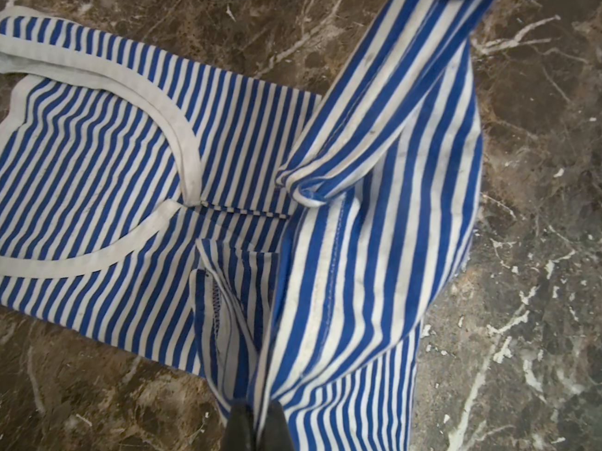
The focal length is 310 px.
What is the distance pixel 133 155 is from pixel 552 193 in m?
0.32

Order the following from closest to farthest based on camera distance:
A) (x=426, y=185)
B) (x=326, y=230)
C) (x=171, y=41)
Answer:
(x=326, y=230)
(x=426, y=185)
(x=171, y=41)

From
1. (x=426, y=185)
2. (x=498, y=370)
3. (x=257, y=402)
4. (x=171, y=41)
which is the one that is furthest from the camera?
(x=171, y=41)

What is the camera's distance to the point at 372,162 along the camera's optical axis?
0.362ft

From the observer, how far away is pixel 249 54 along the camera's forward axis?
26.6cm

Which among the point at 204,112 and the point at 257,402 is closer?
the point at 257,402

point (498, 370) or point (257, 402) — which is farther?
point (498, 370)

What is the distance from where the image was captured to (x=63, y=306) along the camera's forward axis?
18.9 cm

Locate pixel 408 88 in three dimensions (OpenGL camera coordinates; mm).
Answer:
(34, 42, -111)

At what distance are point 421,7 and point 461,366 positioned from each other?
0.674ft

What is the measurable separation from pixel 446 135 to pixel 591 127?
0.767 feet

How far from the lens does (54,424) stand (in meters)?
0.17

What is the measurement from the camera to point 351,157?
0.11 meters

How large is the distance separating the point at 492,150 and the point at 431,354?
0.517ft

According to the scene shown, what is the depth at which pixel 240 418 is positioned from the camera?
3.16 inches

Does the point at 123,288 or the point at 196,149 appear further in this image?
the point at 196,149

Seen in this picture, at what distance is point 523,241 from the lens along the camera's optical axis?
257 millimetres

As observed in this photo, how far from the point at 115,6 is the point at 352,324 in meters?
0.32

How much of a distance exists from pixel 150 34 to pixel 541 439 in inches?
15.91

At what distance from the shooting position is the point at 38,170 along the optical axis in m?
0.21

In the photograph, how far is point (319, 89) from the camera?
0.27 meters

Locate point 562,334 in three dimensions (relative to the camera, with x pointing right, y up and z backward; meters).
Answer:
(0.179, -0.072, -0.243)

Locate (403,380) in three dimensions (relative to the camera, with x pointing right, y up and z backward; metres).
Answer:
(0.065, -0.094, -0.210)
